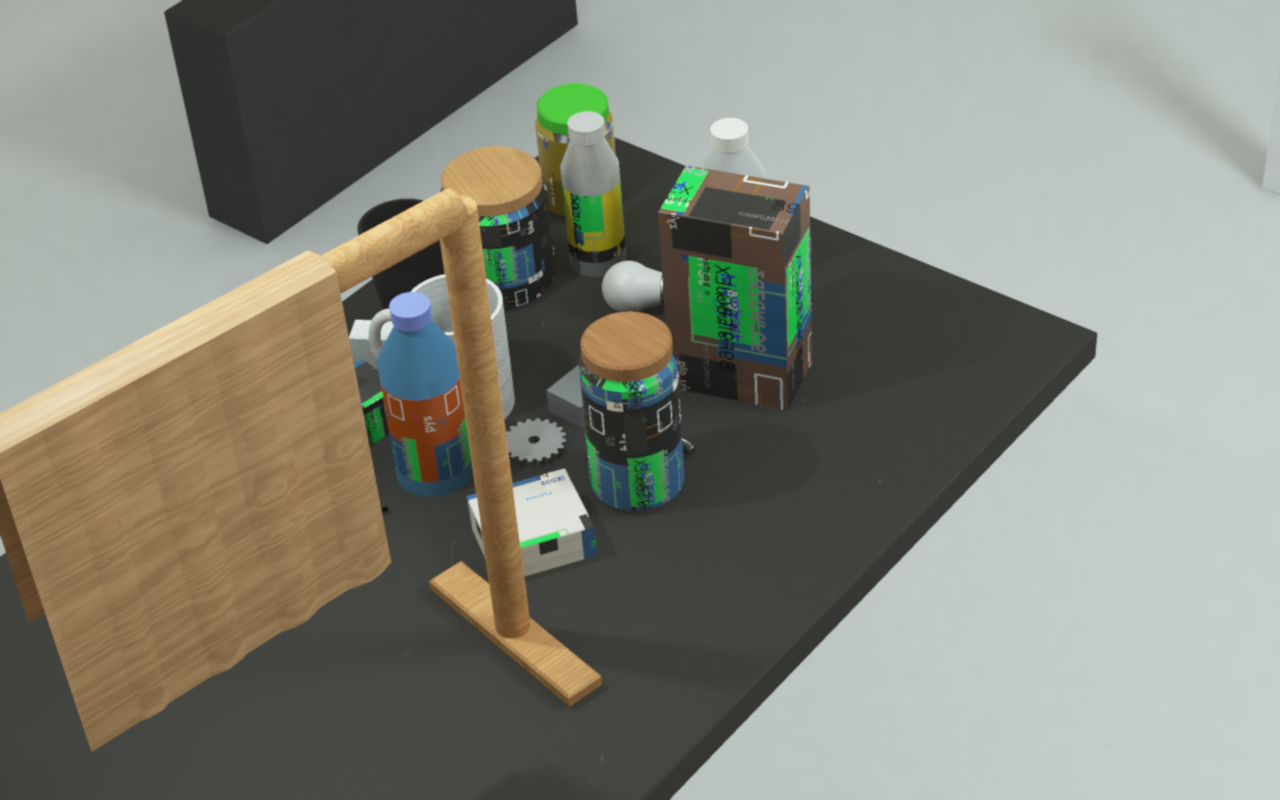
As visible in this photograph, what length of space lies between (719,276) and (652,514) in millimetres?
188

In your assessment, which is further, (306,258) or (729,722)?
(729,722)

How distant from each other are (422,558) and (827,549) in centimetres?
30.1

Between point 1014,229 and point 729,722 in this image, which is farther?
point 1014,229

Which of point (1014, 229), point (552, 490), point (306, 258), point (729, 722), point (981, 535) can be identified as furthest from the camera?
point (1014, 229)

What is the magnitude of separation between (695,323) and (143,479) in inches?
23.30

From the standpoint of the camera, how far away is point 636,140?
11.213 feet

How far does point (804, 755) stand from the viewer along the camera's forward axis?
2523 millimetres

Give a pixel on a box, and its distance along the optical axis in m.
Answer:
(546, 522), 1.733 m

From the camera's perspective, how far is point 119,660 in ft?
4.603

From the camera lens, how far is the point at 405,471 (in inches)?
70.83

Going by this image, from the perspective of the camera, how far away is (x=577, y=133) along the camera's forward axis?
75.60 inches

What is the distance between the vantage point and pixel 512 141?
3.434 metres

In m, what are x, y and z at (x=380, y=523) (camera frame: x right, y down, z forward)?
(-0.166, 0.079, 1.504)

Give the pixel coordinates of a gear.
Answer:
(543, 446)

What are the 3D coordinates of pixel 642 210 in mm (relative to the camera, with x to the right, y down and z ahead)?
(2, -167, 2072)

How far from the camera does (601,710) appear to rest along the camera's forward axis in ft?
5.354

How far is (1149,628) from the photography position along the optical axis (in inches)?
103.67

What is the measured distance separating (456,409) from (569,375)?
0.445 feet
